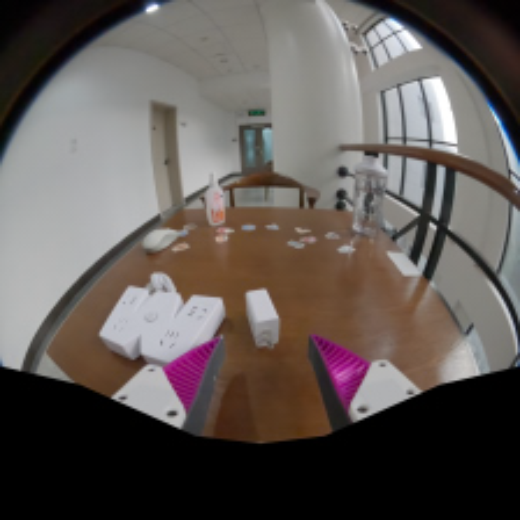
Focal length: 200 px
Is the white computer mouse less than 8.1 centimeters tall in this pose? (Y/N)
Y
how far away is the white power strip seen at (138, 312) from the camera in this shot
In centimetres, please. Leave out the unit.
22.2
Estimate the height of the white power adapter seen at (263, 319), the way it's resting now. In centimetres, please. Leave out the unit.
4.8
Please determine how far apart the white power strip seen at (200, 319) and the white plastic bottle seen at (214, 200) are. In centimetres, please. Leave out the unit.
38.2
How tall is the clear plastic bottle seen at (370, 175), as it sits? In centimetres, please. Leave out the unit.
20.3
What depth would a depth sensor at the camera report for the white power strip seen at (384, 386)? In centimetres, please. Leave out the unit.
6.7
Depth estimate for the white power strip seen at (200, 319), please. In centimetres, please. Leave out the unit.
21.6
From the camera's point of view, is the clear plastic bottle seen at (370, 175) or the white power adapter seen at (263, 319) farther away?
clear plastic bottle
